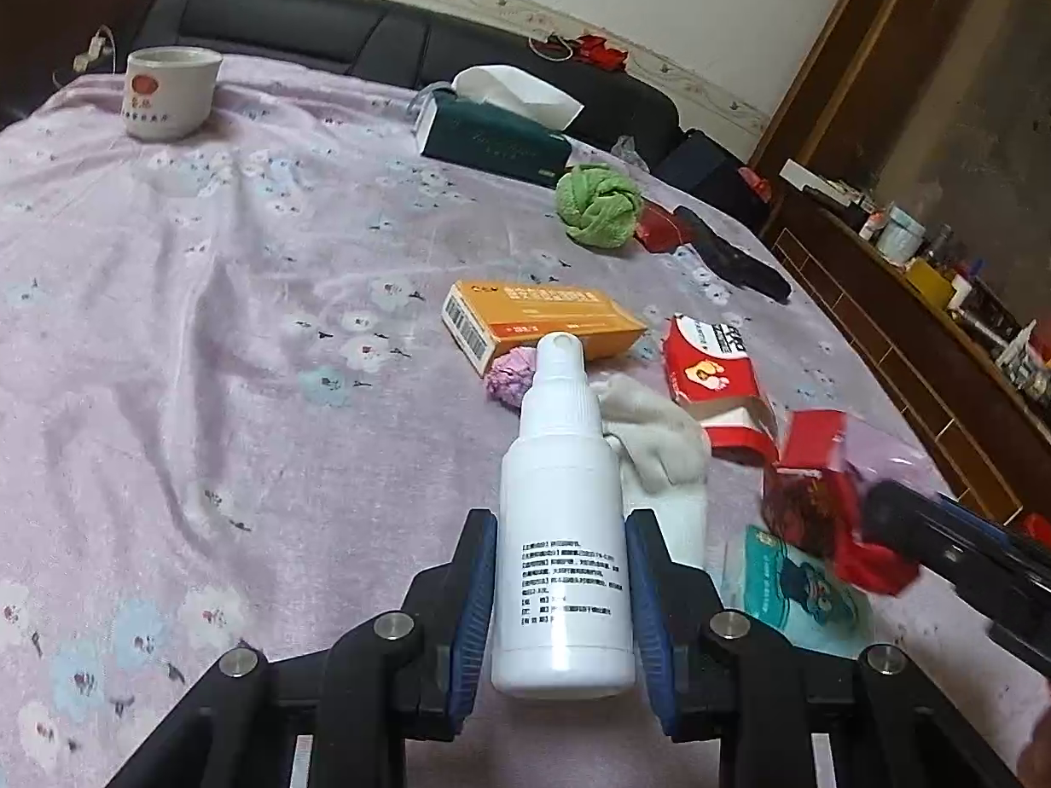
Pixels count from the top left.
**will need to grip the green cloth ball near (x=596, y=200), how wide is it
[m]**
Approximately 0.073 meters

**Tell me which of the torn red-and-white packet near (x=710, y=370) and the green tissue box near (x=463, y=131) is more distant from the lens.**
The green tissue box

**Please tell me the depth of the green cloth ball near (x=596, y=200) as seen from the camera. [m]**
Approximately 0.411 meters

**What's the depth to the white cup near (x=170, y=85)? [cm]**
Approximately 25.3 centimeters

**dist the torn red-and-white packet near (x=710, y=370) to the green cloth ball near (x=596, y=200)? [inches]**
Approximately 7.7 inches

